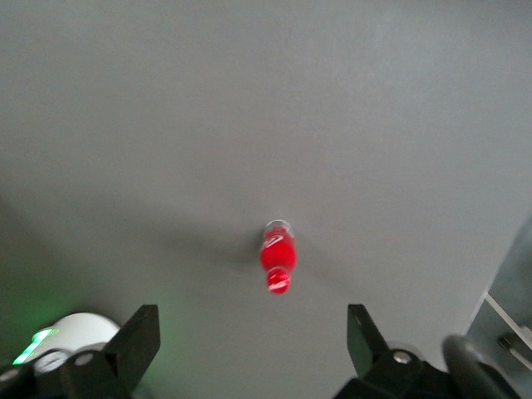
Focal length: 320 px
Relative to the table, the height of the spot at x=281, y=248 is 10.5 cm.
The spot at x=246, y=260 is 0.0 cm above the table.
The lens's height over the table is 52.8 cm.
